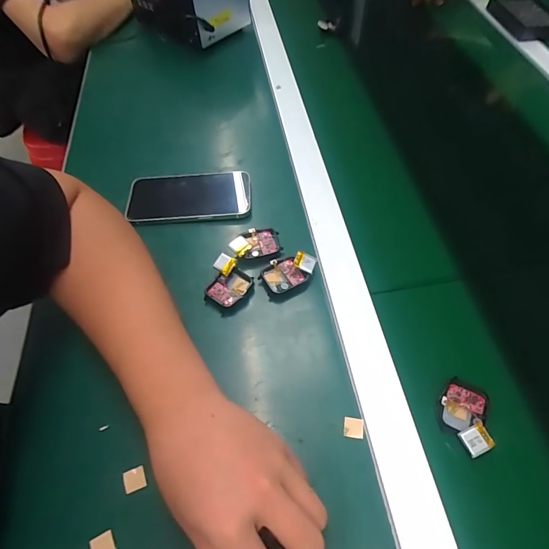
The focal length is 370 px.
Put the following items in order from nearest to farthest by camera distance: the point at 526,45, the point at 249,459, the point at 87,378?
the point at 249,459
the point at 87,378
the point at 526,45

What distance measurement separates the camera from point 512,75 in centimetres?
112.2

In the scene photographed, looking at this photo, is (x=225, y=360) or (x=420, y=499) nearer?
(x=420, y=499)

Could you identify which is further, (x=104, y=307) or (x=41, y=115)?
(x=41, y=115)

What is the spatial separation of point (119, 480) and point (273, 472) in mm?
140

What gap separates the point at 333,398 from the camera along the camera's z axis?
1.045ft

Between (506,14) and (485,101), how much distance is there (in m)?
0.577

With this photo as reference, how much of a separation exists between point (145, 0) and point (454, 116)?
3.464 feet

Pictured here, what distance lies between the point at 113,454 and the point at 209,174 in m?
0.322

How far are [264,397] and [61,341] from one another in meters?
0.185

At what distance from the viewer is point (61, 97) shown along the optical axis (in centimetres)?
87.4

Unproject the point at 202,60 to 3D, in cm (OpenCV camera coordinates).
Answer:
(-13.5, -40.3, 70.2)

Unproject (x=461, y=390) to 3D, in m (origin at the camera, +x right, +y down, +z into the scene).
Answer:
(0.159, 0.099, 0.317)

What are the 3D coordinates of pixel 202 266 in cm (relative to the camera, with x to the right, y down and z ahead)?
(-7.8, -0.8, 40.5)

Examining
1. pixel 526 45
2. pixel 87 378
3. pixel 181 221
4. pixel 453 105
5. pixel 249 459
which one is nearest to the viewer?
pixel 249 459

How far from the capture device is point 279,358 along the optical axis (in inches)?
13.48

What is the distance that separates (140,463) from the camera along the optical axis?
0.296 meters

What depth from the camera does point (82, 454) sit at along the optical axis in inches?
11.69

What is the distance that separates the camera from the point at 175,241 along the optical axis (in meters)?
0.422

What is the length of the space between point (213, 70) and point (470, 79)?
83.6 cm

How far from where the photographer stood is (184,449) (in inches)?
9.29

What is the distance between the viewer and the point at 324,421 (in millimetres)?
309

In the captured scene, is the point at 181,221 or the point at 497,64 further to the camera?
the point at 497,64
